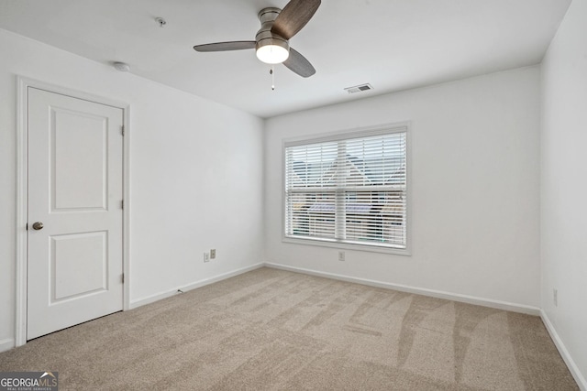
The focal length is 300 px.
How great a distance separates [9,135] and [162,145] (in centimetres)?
132

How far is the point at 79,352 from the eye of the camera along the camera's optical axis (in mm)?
2238

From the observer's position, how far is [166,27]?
2.27 meters

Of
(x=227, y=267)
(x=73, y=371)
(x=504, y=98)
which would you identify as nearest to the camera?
(x=73, y=371)

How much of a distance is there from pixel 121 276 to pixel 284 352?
1935 millimetres

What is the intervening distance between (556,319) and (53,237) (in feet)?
14.0

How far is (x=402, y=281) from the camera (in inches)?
144

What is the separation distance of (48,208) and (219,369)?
201 cm

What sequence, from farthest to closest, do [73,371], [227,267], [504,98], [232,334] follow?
[227,267], [504,98], [232,334], [73,371]

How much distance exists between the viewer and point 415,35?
237 cm

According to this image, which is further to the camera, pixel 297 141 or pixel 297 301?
pixel 297 141

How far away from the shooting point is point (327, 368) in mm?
2041

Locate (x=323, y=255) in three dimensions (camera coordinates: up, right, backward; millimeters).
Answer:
(-882, 434, -4301)

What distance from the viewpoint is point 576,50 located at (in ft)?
6.31

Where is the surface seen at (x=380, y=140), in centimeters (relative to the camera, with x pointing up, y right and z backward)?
(72, 113, -385)

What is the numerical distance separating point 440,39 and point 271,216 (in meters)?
3.33

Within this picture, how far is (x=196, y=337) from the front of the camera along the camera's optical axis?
2.47 m

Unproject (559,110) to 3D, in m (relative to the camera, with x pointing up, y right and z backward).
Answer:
(0.67, 2.08, -2.31)

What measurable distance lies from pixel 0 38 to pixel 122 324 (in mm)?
2543

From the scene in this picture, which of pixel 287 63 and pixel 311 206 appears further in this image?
pixel 311 206

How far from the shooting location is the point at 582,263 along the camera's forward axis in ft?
5.99

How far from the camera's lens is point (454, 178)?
10.9ft
